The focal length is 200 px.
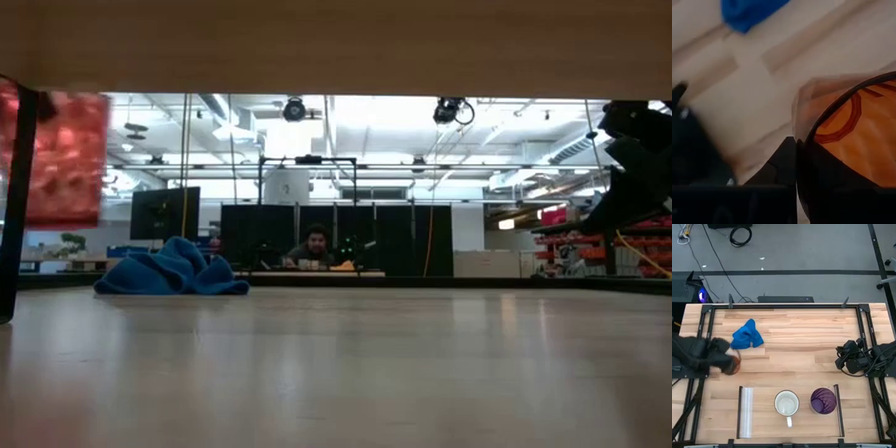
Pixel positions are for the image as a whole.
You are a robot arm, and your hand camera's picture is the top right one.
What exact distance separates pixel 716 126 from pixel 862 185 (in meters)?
0.252

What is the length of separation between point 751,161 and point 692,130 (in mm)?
91

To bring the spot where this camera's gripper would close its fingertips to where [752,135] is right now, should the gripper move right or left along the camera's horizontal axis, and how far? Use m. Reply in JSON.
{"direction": "left", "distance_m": 0.052}

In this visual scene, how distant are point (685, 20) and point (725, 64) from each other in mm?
81

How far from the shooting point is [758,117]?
27.8cm

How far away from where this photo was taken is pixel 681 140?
26.7cm

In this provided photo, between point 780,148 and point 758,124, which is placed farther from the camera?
point 758,124

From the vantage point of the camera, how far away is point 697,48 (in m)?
0.273

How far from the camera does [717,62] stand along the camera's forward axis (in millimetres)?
274

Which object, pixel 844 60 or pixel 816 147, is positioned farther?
pixel 844 60

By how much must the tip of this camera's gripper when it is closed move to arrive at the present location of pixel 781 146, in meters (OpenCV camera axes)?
(-0.009, -0.005, -0.019)

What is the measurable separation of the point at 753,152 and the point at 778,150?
205mm

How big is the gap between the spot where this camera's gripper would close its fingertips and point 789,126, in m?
0.168

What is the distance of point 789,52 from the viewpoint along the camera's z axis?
0.269 metres

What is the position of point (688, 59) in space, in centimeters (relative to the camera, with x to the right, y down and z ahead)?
(-13.2, -7.3, 27.5)

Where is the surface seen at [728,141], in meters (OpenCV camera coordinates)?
(-0.079, 0.042, 0.282)

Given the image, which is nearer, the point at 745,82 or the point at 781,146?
the point at 781,146

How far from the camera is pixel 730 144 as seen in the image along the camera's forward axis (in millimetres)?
283

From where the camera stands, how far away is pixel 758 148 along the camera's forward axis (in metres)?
0.282

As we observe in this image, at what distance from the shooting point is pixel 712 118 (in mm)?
281

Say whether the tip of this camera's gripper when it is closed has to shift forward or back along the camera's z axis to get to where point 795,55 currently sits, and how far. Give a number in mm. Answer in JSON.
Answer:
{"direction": "forward", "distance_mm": 160}

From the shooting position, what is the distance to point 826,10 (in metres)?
0.263

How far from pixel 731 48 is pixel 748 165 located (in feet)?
0.534

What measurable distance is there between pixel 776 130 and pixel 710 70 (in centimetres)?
12.4

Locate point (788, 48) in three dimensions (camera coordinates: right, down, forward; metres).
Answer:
(0.005, -0.084, 0.269)
